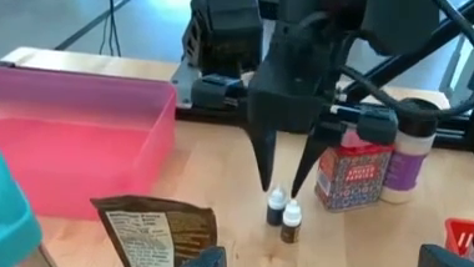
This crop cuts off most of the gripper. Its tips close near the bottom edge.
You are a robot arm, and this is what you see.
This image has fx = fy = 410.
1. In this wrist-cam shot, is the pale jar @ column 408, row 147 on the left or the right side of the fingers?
For the pale jar @ column 408, row 147, it's right.
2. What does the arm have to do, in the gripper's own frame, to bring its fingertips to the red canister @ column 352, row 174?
Move the gripper 6.0 cm right, 7.1 cm down and 29.7 cm forward.
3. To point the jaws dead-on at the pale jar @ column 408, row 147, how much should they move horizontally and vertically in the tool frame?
The sideways and vertical offset from the gripper's axis to the pale jar @ column 408, row 147 is 11.6 cm right and 4.5 cm down.
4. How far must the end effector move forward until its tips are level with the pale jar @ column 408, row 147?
About 30.4 cm, forward only.
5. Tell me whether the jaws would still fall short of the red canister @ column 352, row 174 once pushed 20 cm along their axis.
Yes.
